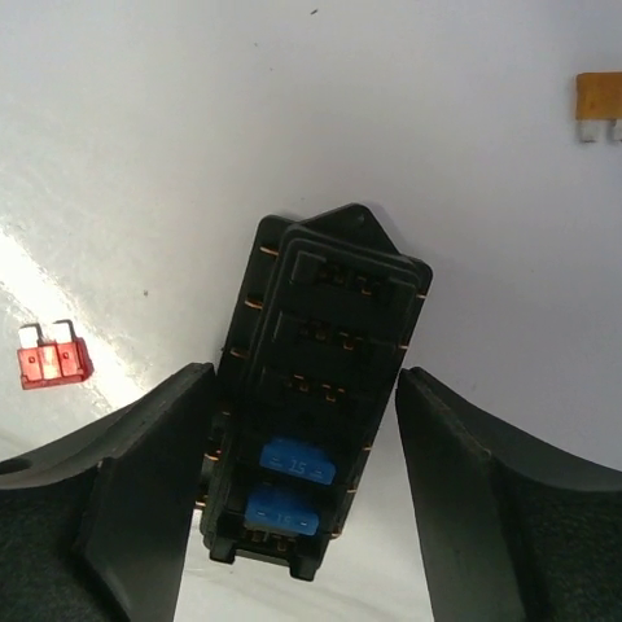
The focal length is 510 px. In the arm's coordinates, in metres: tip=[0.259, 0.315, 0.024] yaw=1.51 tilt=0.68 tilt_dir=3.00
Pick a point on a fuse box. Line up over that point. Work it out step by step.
Fuse box: at (314, 402)
Going straight down, the gripper lands at: (295, 375)
Gap right in the image ≈ 0.005 m
Gap up in the image ≈ -0.003 m
Image right, in the arm's axes = (cos(yaw), sin(yaw)) = (cos(1.51), sin(1.51)) = (0.061, 0.998)
Image up, in the arm's axes = (-sin(yaw), cos(yaw)) = (-0.998, 0.061)
Move = gap right × image right + gap up × image up = 0.005 × (0.061, 0.998) + (-0.003) × (-0.998, 0.061) = (0.003, 0.005) m
Target = tip + move = (0.259, 0.315) + (0.003, 0.005) = (0.262, 0.320) m
Distance to move = √(0.003² + 0.005²) = 0.006 m
Lined up already (within 0.02 m)? 0.006 < 0.02, so yes
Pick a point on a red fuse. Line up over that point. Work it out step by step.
Red fuse: at (52, 360)
Going straight down, the gripper lands at: (295, 375)
Gap right in the image ≈ -0.072 m
Gap up in the image ≈ 0.005 m
Image right, in the arm's axes = (cos(yaw), sin(yaw)) = (cos(1.51), sin(1.51)) = (0.061, 0.998)
Image up, in the arm's axes = (-sin(yaw), cos(yaw)) = (-0.998, 0.061)
Move = gap right × image right + gap up × image up = -0.072 × (0.061, 0.998) + 0.005 × (-0.998, 0.061) = (-0.009, -0.072) m
Target = tip + move = (0.259, 0.315) + (-0.009, -0.072) = (0.250, 0.243) m
Distance to move = √((-0.009)² + (-0.072)²) = 0.073 m
Lined up already (within 0.02 m)? 0.073 ≥ 0.02, so no
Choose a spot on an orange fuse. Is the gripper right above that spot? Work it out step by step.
Orange fuse: at (612, 97)
Going straight down, the gripper lands at: (295, 375)
Gap right in the image ≈ 0.091 m
Gap up in the image ≈ 0.079 m
Image right, in the arm's axes = (cos(yaw), sin(yaw)) = (cos(1.51), sin(1.51)) = (0.061, 0.998)
Image up, in the arm's axes = (-sin(yaw), cos(yaw)) = (-0.998, 0.061)
Move = gap right × image right + gap up × image up = 0.091 × (0.061, 0.998) + 0.079 × (-0.998, 0.061) = (-0.073, 0.096) m
Target = tip + move = (0.259, 0.315) + (-0.073, 0.096) = (0.186, 0.411) m
Distance to move = √((-0.073)² + 0.096²) = 0.121 m
Lined up (within 0.02 m)? 0.121 ≥ 0.02, so no
